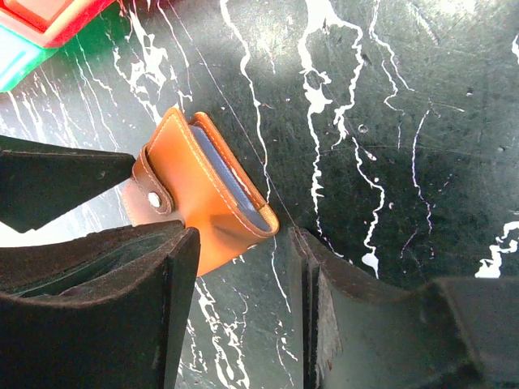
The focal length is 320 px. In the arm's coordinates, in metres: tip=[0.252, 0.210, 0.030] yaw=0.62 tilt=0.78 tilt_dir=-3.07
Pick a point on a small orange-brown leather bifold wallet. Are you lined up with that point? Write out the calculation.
Small orange-brown leather bifold wallet: pixel (190, 180)
Spot straight below the gripper: (243, 232)
Gap right in the image ≈ -0.033 m
Gap up in the image ≈ 0.017 m
Image right, in the arm's axes = (cos(yaw), sin(yaw)) = (cos(0.62), sin(0.62)) = (0.814, 0.581)
Image up, in the arm's axes = (-sin(yaw), cos(yaw)) = (-0.581, 0.814)
Move = gap right * image right + gap up * image up = -0.033 * (0.814, 0.581) + 0.017 * (-0.581, 0.814) = (-0.037, -0.005) m
Target = tip + move = (0.252, 0.210) + (-0.037, -0.005) = (0.215, 0.205) m
Length of the move = sqrt((-0.037)^2 + (-0.005)^2) = 0.037 m
Lined up (within 0.02 m)? 0.037 >= 0.02, so no
